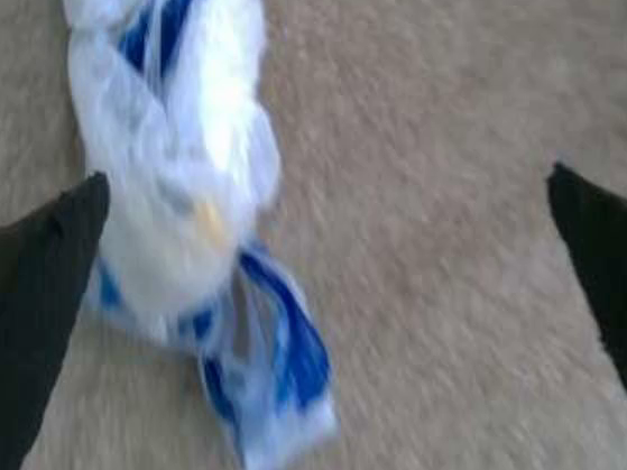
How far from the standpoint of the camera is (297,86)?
181mm

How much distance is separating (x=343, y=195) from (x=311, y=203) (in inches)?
0.46

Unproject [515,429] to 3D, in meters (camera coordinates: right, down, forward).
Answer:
(0.079, 0.056, 0.220)

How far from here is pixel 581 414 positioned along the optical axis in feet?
0.748

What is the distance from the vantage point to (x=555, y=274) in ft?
0.711

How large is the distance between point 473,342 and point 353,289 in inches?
2.02

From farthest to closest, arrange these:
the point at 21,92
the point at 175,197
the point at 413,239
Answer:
the point at 413,239
the point at 21,92
the point at 175,197

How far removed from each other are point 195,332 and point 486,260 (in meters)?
0.110

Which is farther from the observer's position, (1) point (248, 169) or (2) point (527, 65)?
(2) point (527, 65)

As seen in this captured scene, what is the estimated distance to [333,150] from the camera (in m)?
0.187

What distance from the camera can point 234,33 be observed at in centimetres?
13.5

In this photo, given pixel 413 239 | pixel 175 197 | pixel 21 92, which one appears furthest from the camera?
pixel 413 239

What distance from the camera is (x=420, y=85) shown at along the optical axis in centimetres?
19.2

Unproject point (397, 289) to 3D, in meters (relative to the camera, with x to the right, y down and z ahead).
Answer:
(0.030, 0.014, 0.199)

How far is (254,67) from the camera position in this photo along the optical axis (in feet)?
0.456

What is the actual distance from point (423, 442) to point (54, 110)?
0.155 meters

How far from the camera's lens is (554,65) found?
8.11 inches

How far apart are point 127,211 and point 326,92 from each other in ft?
0.256

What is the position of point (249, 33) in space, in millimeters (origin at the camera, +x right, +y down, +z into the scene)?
(-17, -39, 138)

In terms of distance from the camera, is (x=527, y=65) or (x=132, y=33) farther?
(x=527, y=65)

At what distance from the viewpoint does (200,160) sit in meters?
0.130

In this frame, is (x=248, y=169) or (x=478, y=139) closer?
(x=248, y=169)

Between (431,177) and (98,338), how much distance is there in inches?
4.75
